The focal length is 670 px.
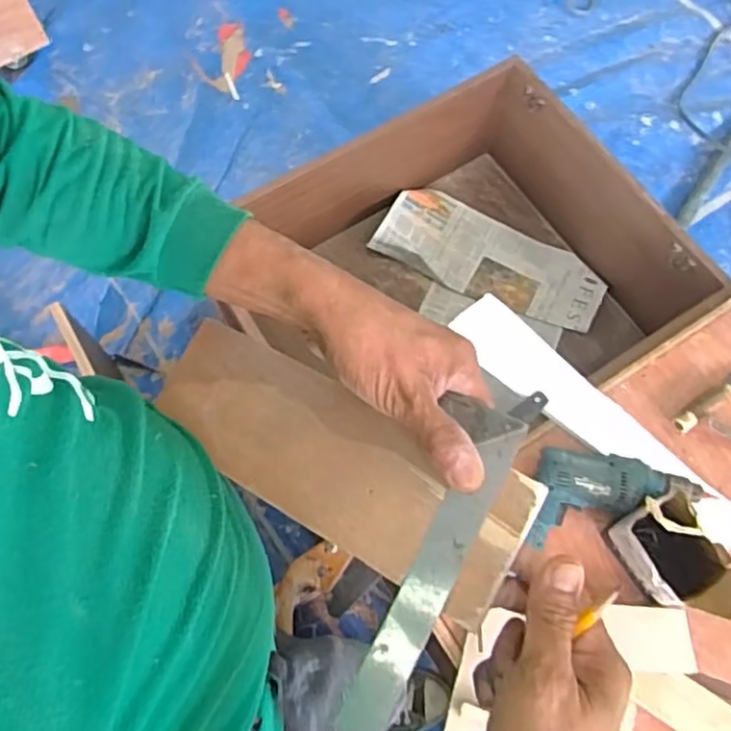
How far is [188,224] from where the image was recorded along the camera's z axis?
400 mm

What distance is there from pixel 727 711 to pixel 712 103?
4.532ft

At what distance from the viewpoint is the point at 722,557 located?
961 millimetres

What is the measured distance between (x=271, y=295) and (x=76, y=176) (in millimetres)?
137

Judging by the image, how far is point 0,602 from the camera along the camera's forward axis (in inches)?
9.28

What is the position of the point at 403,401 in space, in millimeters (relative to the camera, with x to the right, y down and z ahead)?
(22, 21, 401)

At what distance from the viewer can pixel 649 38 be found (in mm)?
1731

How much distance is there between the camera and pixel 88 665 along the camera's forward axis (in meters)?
0.27

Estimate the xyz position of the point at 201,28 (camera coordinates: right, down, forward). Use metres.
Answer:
(-0.453, -0.931, 1.776)

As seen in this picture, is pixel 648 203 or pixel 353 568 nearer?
pixel 353 568

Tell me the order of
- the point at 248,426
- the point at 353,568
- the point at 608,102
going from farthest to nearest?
the point at 608,102 → the point at 353,568 → the point at 248,426

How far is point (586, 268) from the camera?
4.966 feet

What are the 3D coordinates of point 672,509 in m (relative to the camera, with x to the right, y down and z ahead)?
(0.427, 0.199, 0.970)

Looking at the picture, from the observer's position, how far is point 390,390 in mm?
402

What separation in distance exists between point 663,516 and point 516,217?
32.45 inches

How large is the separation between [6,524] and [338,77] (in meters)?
1.69

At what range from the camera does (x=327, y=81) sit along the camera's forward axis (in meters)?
1.71

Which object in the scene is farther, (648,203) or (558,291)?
(558,291)

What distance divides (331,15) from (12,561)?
186.8 cm

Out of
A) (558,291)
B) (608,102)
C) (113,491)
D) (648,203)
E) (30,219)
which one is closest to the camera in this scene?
(113,491)

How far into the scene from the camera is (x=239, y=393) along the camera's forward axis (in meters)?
0.47

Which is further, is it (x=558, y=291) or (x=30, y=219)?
(x=558, y=291)

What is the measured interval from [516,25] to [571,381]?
114.2cm
